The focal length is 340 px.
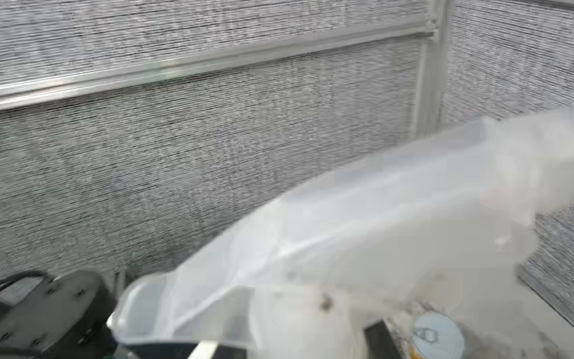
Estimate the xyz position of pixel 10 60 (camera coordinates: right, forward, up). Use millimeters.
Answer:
(-395, 494, 161)

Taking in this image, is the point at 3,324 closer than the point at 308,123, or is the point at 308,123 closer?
the point at 3,324

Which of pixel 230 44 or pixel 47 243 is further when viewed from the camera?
pixel 47 243

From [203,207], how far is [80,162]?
0.24m

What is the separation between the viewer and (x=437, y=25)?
0.67 metres

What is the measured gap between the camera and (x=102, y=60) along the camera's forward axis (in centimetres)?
52.8

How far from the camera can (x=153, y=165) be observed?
2.131 ft

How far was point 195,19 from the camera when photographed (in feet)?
1.77

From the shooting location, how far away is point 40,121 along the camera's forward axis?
0.55 metres

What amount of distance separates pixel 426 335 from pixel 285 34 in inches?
20.10

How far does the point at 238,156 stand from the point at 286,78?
17.9 cm

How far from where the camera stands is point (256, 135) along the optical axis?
689 millimetres

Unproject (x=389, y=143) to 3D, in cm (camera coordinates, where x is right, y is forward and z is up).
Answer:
(25.9, 82.0, 8.7)

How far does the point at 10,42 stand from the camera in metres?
0.48

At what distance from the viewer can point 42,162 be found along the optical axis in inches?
23.01

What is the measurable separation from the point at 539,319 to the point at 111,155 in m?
0.78

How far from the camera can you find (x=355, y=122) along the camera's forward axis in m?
0.75

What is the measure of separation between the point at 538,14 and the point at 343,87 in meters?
0.36

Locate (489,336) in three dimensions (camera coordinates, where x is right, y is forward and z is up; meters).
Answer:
(0.323, 0.540, -0.230)

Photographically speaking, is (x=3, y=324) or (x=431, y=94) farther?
(x=431, y=94)

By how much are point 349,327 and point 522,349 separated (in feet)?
2.01

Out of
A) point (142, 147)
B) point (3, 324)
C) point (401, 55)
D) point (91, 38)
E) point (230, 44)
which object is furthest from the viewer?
point (401, 55)

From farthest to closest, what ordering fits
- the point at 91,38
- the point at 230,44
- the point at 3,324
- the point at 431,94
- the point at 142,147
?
the point at 431,94
the point at 142,147
the point at 230,44
the point at 91,38
the point at 3,324
